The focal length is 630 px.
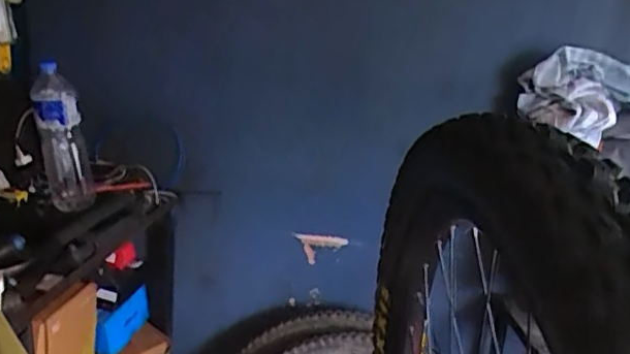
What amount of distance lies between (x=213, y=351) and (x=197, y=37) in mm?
819

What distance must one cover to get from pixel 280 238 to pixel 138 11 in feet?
2.127

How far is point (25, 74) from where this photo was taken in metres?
1.477

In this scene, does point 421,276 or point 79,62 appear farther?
point 79,62

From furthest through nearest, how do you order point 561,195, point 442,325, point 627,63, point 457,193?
point 627,63
point 442,325
point 457,193
point 561,195

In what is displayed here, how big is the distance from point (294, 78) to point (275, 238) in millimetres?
424

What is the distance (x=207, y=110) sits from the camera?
1.548m

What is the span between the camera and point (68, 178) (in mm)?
1284

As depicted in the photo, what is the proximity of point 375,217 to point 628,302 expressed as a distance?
120.6 cm

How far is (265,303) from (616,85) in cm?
96.8

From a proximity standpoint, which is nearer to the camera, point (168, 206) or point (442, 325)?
point (442, 325)

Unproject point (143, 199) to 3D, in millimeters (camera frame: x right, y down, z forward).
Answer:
(-392, 52, 1449)

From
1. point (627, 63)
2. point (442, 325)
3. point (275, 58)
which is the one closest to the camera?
point (442, 325)

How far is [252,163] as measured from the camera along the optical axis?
152.8 centimetres

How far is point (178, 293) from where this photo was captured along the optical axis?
169.6 centimetres

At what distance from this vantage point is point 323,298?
5.152 ft

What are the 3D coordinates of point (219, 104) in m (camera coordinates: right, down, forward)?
(-0.230, -0.174, 1.529)

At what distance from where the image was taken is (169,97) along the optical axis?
5.178ft

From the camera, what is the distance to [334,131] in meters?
1.367

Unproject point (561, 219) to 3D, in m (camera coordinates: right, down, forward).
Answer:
(0.105, 0.018, 0.269)

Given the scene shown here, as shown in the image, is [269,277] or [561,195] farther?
[269,277]

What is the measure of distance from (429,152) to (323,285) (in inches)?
45.64

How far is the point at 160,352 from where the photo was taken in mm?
1570
